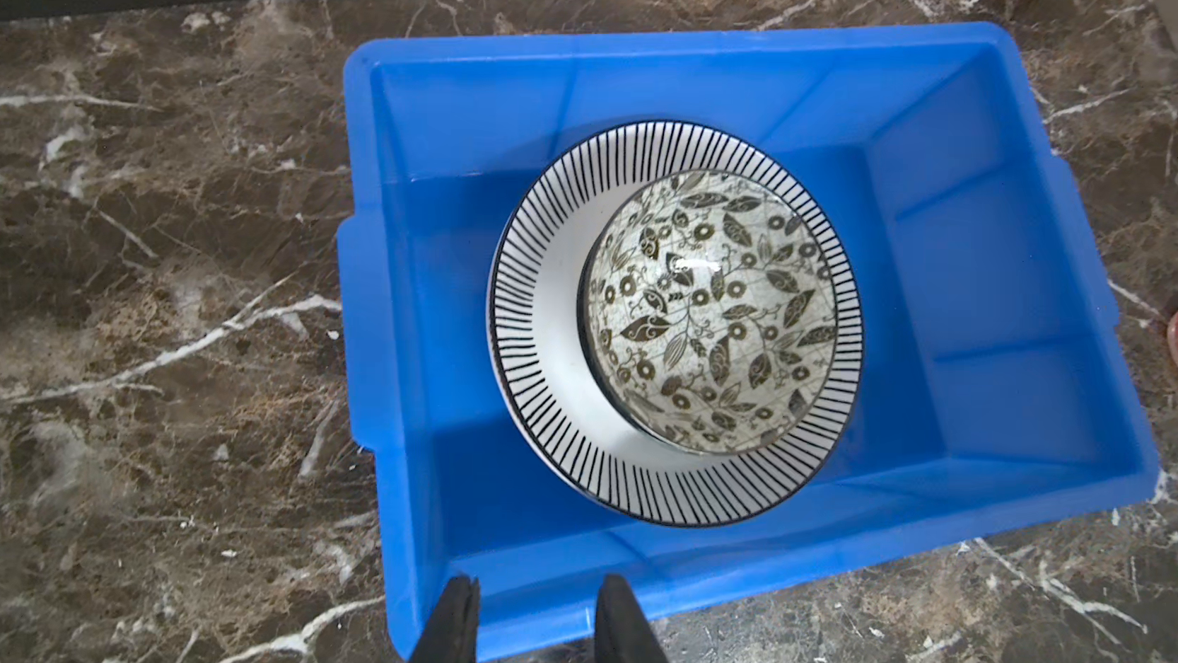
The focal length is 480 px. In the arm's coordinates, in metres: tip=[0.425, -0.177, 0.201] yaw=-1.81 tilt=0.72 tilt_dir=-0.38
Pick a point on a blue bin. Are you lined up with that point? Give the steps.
Blue bin: pixel (670, 41)
Spot straight below the gripper: (490, 512)
Gap right in the picture ≈ 0.078 m
Gap up in the picture ≈ 0.212 m
Picture right, in the arm's axes = (cos(yaw), sin(yaw)) = (cos(-1.81), sin(-1.81)) = (-0.237, -0.972)
Picture up, in the arm's axes = (-sin(yaw), cos(yaw)) = (0.972, -0.237)
Move = gap right · picture right + gap up · picture up = 0.078 · (-0.237, -0.972) + 0.212 · (0.972, -0.237) = (0.188, -0.126) m
New position = tip + move = (0.425, -0.177) + (0.188, -0.126) = (0.613, -0.303) m
Length of the move = √(0.188² + (-0.126)²) = 0.226 m
Lined up (within 0.02 m)? 0.226 ≥ 0.02, so no
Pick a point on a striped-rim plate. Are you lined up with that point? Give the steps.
Striped-rim plate: pixel (545, 381)
Spot straight below the gripper: (490, 512)
Gap right in the picture ≈ 0.026 m
Gap up in the picture ≈ 0.065 m
Picture right, in the arm's axes = (cos(yaw), sin(yaw)) = (cos(-1.81), sin(-1.81)) = (-0.237, -0.972)
Picture up, in the arm's axes = (-sin(yaw), cos(yaw)) = (0.972, -0.237)
Move = gap right · picture right + gap up · picture up = 0.026 · (-0.237, -0.972) + 0.065 · (0.972, -0.237) = (0.057, -0.041) m
New position = tip + move = (0.425, -0.177) + (0.057, -0.041) = (0.482, -0.218) m
Length of the move = √(0.057² + (-0.041)²) = 0.070 m
Lined up (within 0.02 m)? 0.070 ≥ 0.02, so no
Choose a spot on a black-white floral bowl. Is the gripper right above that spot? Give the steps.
Black-white floral bowl: pixel (708, 306)
Spot straight below the gripper: (490, 512)
Gap right in the picture ≈ 0.109 m
Gap up in the picture ≈ 0.100 m
Picture right, in the arm's axes = (cos(yaw), sin(yaw)) = (cos(-1.81), sin(-1.81)) = (-0.237, -0.972)
Picture up, in the arm's axes = (-sin(yaw), cos(yaw)) = (0.972, -0.237)
Move = gap right · picture right + gap up · picture up = 0.109 · (-0.237, -0.972) + 0.100 · (0.972, -0.237) = (0.071, -0.130) m
New position = tip + move = (0.425, -0.177) + (0.071, -0.130) = (0.496, -0.307) m
Length of the move = √(0.071² + (-0.130)²) = 0.148 m
Lined up (within 0.02 m)? 0.148 ≥ 0.02, so no
